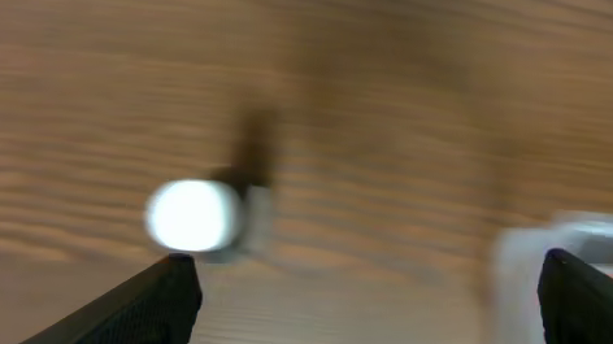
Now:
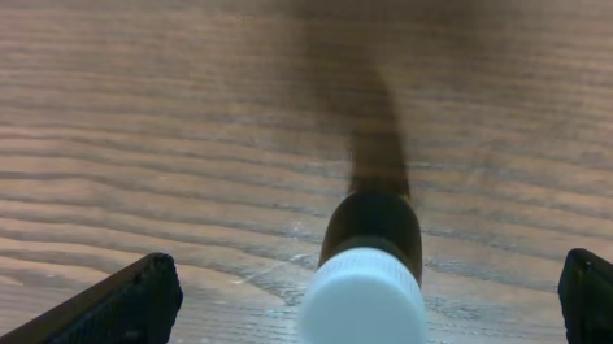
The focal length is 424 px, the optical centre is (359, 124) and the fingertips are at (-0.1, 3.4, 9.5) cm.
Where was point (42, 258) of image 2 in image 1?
out of view
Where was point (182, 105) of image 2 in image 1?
[110, 120]
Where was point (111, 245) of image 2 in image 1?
[35, 223]
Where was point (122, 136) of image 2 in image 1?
[55, 141]
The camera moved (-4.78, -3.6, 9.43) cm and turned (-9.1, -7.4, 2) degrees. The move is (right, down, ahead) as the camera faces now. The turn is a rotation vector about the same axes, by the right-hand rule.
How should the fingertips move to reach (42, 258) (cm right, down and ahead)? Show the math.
In image 1: out of view, so can't triangulate
Depth ≈ 21.4 cm
Right of the camera ≈ -16.3 cm
Down from the camera ≈ 6.9 cm
Offset = (right, down, depth) - fingertips = (-16.3, 6.9, 21.4) - (-0.1, 3.4, 9.5) = (-16.2, 3.5, 11.9) cm
Between the fingers? no
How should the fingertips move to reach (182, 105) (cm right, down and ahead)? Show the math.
In image 1: (110, 120)
Lens distortion: small
With the camera's turn undone = (110, 120) rotated by (9.1, 7.4, -2) degrees = (175, 62)
Parallax in y = 62 - 105 = -43 px
Pixels from centre = 62 - 124 = -62 px
Depth = (focal length · move down - pixels from centre · move ahead) / parallax = (424 · (-3.6) - (-62) · 9.43) / (-43) = (-1526.4 - (-584.66)) / (-43) = -941.74 / (-43) = 21.9 cm
Right of the camera = (x - centre x) · depth / focal length = (182 - 359) · 21.9 / 424 = -9.1 cm
Down from the camera = (y - centre y) · depth / focal length = (105 - 124) · 21.9 / 424 = -1.0 cm
Offset = (right, down, depth) - fingertips = (-9.1, -1.0, 21.9) - (-0.1, 3.4, 9.5) = (-9.0, -4.4, 12.4) cm
Between the fingers? no
